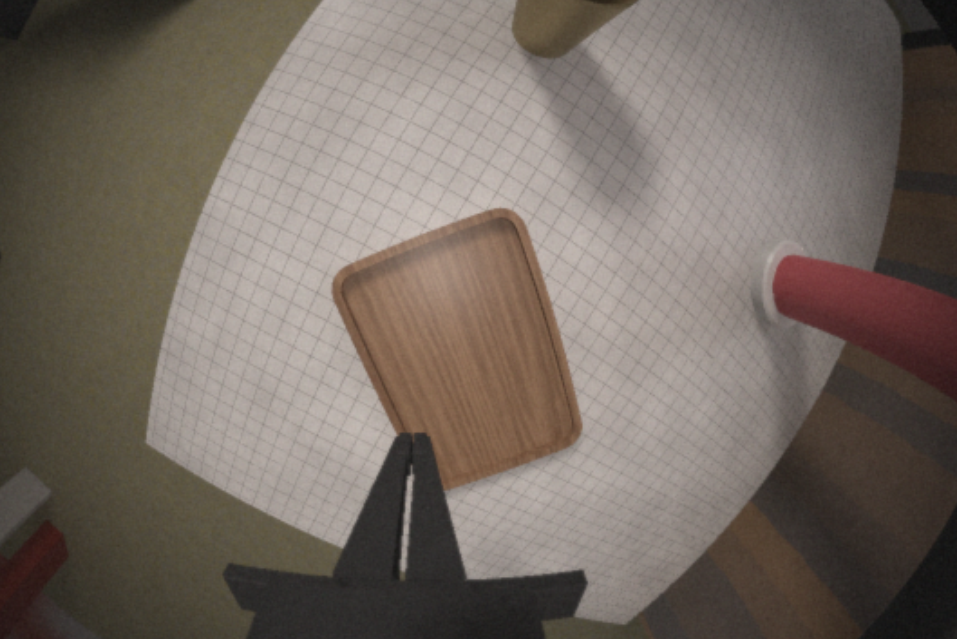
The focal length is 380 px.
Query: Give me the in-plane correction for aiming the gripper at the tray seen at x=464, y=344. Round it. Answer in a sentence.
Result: I'd say 3 centimeters to the right and 1 centimeter up.
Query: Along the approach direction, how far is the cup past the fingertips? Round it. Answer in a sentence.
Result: That'd be 5 centimeters.
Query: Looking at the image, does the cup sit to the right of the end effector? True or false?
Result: true
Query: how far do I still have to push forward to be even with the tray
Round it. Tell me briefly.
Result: The tray: 13 centimeters.
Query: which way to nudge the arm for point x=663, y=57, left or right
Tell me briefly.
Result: Right, judging by the image.
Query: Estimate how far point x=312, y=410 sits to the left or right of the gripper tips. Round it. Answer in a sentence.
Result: My estimate is 9 centimeters to the left.
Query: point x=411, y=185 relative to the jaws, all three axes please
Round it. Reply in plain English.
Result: Approximately 1 centimeter to the left, 13 centimeters up and 13 centimeters forward.
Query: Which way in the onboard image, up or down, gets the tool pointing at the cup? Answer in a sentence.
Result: Go up.
